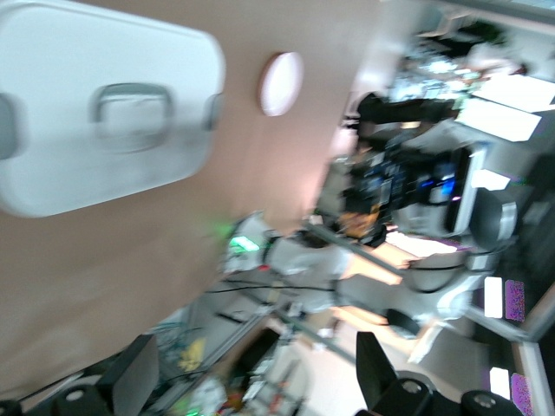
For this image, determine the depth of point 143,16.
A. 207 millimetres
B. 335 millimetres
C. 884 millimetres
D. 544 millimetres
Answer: D. 544 millimetres
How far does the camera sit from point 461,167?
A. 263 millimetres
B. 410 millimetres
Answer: B. 410 millimetres
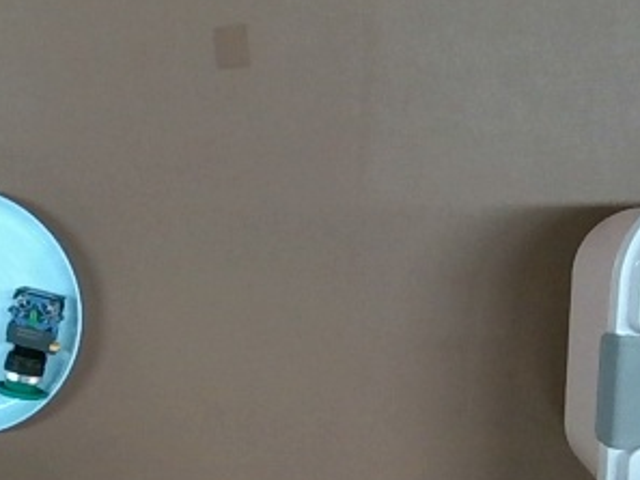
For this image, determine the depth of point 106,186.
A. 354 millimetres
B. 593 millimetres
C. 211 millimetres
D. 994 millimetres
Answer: B. 593 millimetres
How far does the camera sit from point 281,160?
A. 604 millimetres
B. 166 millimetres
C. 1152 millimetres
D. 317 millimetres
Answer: A. 604 millimetres
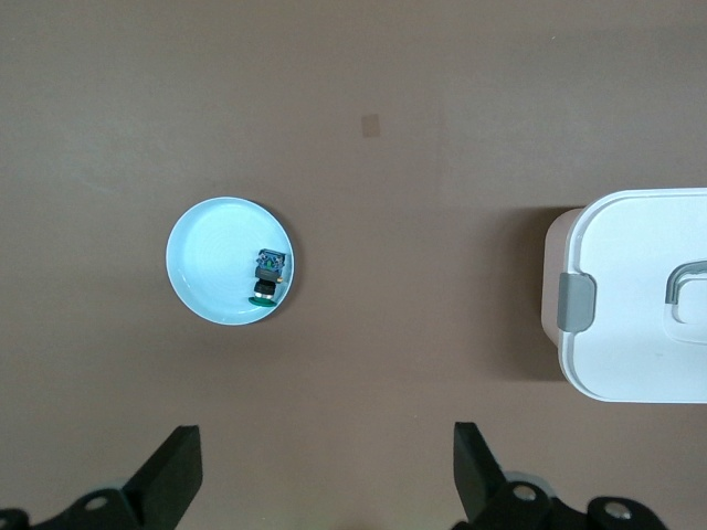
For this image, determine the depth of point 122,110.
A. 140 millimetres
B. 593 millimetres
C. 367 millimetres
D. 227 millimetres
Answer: B. 593 millimetres
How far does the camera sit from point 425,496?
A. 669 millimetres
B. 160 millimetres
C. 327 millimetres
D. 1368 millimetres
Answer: A. 669 millimetres
